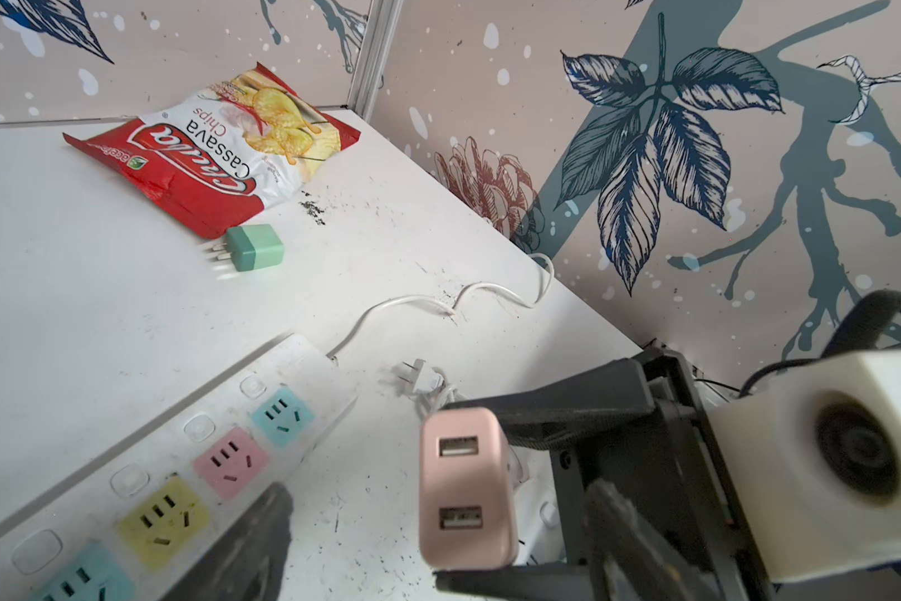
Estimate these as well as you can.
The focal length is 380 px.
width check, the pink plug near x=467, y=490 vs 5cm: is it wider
no
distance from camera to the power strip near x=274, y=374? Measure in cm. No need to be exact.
30cm
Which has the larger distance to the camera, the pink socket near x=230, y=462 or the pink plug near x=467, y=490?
the pink socket
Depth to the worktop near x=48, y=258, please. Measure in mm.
315mm
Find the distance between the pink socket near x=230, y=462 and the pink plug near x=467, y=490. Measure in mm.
204mm
